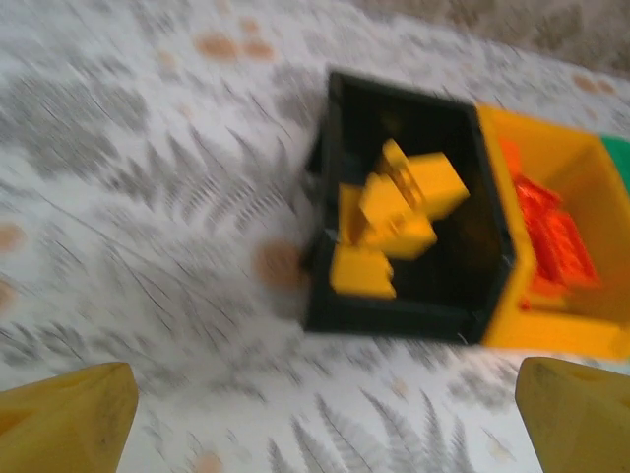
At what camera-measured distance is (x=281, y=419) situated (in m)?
0.224

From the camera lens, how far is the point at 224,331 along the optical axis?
241 mm

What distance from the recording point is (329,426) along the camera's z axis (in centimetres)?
22.9

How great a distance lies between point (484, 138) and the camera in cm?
28.0

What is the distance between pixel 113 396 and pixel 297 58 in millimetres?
384

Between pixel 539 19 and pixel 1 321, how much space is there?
0.687m

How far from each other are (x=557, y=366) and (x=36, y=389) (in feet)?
0.357

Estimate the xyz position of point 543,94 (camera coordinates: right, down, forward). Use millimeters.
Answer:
(292, -185, 491)

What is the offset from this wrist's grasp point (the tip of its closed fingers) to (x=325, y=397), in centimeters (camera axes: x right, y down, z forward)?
(0.3, 6.5, 14.3)

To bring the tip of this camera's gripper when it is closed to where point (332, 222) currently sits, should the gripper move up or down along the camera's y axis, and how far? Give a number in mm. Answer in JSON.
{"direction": "up", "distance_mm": 42}

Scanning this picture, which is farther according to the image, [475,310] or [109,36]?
[109,36]

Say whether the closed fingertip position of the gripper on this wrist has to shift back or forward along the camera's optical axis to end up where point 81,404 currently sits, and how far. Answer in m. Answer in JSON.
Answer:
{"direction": "back", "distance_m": 0.019}

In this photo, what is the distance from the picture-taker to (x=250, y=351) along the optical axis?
23.9 cm

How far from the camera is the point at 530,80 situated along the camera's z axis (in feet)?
1.639

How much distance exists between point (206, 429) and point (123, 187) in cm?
17.3

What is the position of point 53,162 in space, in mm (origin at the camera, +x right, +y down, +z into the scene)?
(-188, -53, 269)

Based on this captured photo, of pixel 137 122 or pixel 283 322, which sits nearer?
pixel 283 322

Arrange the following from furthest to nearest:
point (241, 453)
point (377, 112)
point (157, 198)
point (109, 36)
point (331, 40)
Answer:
point (331, 40)
point (109, 36)
point (377, 112)
point (157, 198)
point (241, 453)

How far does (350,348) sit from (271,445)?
0.077 m

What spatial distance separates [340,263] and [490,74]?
38.2cm

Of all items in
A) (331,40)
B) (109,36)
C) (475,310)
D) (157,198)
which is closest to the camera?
(475,310)

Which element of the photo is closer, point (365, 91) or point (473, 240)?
point (473, 240)

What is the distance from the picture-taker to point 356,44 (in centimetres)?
43.8

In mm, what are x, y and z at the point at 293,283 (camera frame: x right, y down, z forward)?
(-17, 32, 269)

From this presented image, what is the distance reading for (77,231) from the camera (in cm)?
24.9

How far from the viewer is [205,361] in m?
0.230

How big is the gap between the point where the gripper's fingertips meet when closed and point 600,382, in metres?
0.057
